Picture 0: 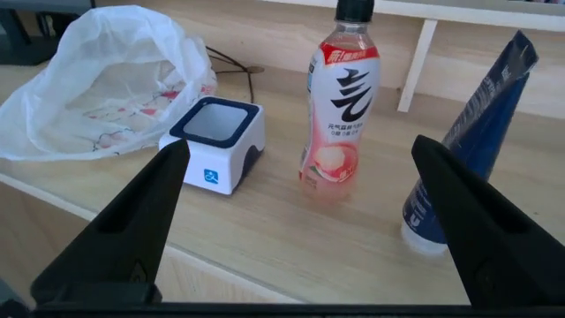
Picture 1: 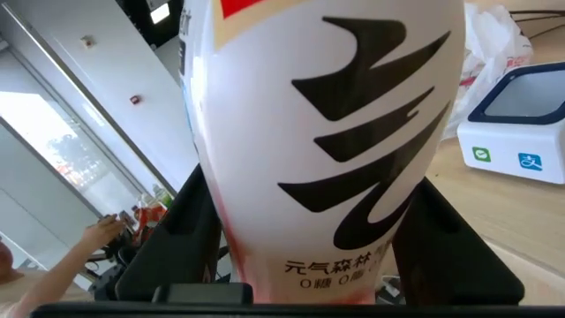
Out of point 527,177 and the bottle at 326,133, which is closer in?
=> the bottle at 326,133
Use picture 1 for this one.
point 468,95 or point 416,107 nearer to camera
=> point 416,107
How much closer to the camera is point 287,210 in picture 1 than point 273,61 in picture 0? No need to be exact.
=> 607 mm
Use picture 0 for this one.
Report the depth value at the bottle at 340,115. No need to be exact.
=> approximately 258 mm
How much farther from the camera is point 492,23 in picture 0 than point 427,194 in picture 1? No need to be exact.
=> 317 mm
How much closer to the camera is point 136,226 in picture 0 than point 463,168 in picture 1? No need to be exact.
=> 265 mm
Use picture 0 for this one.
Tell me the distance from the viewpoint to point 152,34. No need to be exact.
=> approximately 523 mm
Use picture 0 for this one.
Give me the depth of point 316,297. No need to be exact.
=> approximately 249 mm
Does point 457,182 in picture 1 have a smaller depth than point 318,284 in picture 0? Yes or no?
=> no
